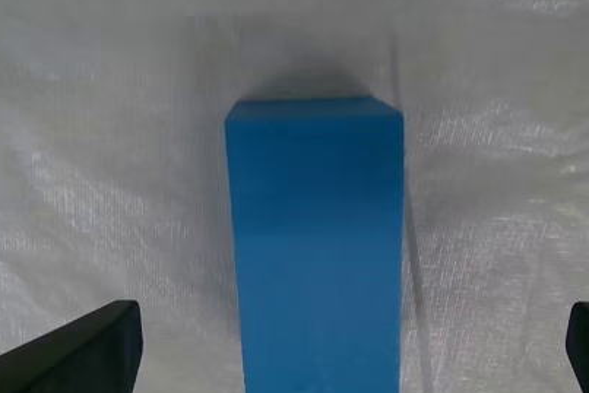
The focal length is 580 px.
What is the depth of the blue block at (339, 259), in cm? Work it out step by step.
Real size ≈ 3.9 cm
Endpoints: (235, 264), (400, 257)
Size in pixels = √((400 − 235)² + (264 − 257)²) = 165 px
Depth = focal length × real size ÷ size in pixels = 580 × 3.9 ÷ 165 = 13.7 cm
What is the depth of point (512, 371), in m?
0.19
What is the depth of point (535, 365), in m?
0.19
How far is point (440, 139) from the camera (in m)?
0.17
